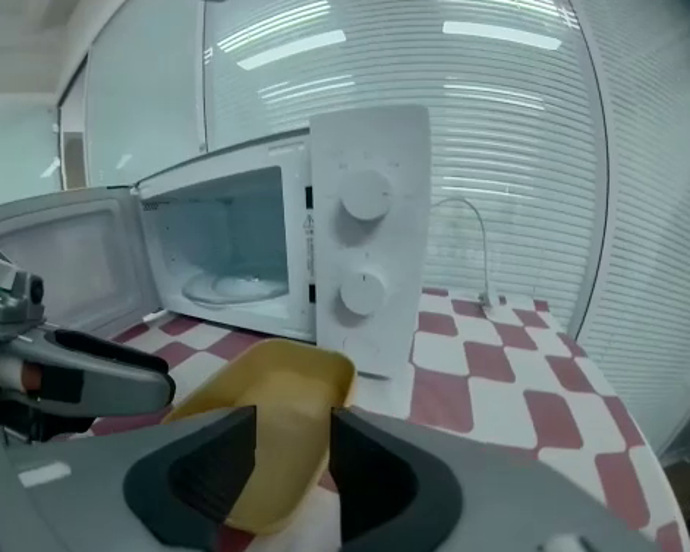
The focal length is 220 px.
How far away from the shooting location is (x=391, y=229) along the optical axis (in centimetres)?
18.9

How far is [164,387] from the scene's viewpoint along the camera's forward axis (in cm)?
9.9

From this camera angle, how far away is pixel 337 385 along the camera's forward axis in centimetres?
19.0

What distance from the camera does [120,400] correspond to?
7.2 centimetres

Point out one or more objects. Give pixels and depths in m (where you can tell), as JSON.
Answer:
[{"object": "white microwave", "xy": [364, 242], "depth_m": 0.195}, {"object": "thin white cable", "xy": [485, 276]}]

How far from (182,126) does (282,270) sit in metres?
0.657

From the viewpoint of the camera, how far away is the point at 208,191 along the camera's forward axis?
1.073 ft

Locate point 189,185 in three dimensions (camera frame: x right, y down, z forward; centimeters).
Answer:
(-21.1, -13.6, 25.6)

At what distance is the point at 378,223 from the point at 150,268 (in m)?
0.401

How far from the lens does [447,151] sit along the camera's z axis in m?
0.464

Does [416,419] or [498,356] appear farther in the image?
[498,356]

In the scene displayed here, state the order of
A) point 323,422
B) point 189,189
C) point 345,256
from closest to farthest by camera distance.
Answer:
point 323,422
point 345,256
point 189,189

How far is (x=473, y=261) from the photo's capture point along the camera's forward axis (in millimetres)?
530

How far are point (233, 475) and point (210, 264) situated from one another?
50.5cm

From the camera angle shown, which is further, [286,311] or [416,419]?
[286,311]

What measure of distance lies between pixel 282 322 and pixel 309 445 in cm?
16.9

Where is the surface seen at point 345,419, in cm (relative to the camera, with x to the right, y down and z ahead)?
(0.2, 6.4, 8.8)

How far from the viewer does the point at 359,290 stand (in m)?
0.195
